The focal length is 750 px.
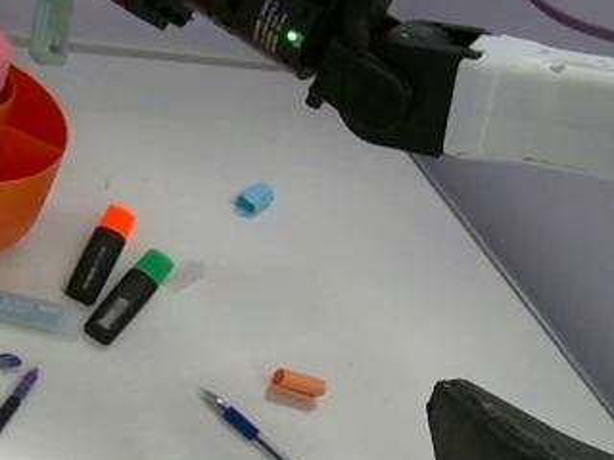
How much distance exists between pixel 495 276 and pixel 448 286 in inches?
3.56

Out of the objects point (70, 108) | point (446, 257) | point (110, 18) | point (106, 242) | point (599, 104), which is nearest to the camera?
point (599, 104)

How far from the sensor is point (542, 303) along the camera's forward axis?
36.69 inches

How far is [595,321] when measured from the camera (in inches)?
34.76

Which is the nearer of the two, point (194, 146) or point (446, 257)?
point (194, 146)

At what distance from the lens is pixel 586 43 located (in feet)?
2.902

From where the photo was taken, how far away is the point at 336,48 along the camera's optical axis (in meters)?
0.414

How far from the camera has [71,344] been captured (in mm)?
520

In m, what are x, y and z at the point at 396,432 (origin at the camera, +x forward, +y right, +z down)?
(0.629, 0.075, 0.171)

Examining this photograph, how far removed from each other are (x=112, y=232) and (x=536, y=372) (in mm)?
470

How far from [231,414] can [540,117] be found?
0.297 meters

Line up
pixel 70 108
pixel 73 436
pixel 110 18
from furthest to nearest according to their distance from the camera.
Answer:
1. pixel 110 18
2. pixel 70 108
3. pixel 73 436

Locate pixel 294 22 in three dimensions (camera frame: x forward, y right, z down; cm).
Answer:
(42.8, -0.8, -11.4)

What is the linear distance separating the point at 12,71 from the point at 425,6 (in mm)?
646

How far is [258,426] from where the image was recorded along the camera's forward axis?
556 mm

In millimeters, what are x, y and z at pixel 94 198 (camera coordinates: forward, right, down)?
(640, -183, -27)

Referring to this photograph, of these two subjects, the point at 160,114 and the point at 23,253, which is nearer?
the point at 23,253

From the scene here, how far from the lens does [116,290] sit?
0.562 metres

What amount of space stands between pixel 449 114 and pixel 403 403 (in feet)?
1.079

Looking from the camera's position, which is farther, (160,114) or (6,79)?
(160,114)

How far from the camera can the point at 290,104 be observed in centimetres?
93.0

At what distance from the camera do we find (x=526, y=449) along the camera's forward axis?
10.4cm

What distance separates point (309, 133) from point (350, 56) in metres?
0.496
